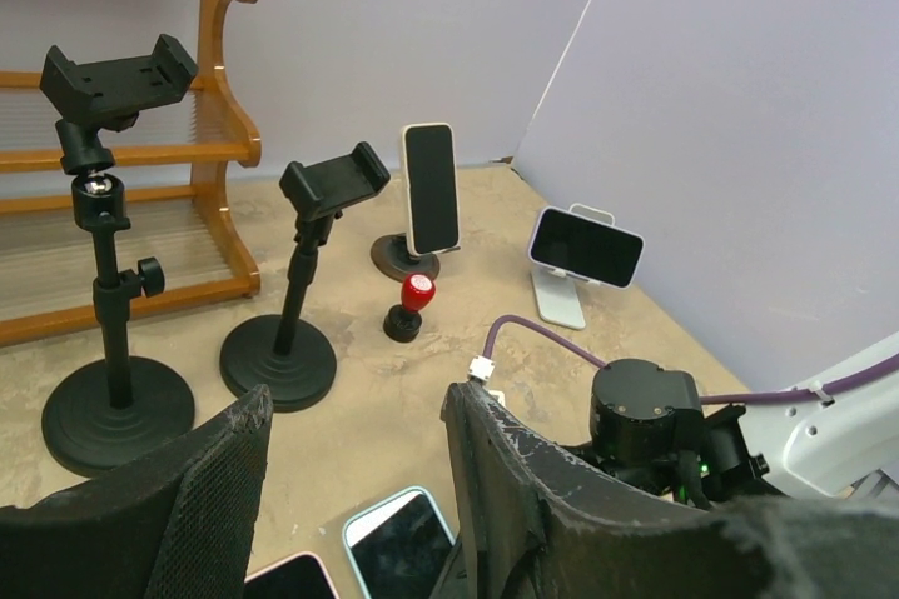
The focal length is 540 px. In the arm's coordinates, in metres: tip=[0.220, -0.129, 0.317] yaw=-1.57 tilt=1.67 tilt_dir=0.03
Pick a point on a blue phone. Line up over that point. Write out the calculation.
Blue phone: at (401, 543)
Going straight down, the gripper lands: below the image
Gap right in the image ≈ 0.097 m
Gap up in the image ≈ 0.099 m
Image right, in the arm's axes = (cos(yaw), sin(yaw)) = (cos(-1.57), sin(-1.57)) = (0.001, -1.000)
Image up, in the arm's axes = (-sin(yaw), cos(yaw)) = (1.000, 0.001)
Move = gap right × image right + gap up × image up = 0.097 × (0.001, -1.000) + 0.099 × (1.000, 0.001) = (0.099, -0.097) m
Target = tip + move = (0.220, -0.129) + (0.099, -0.097) = (0.319, -0.226) m
Distance to move = √(0.099² + (-0.097)²) = 0.139 m
Lined up to begin with (within 0.02 m)? 0.139 ≥ 0.02, so no
